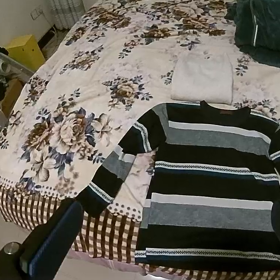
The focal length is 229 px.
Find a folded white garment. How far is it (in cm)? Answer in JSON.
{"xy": [203, 78], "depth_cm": 71.3}
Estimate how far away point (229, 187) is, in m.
0.541
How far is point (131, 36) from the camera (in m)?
0.923
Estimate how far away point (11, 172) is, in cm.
58.9
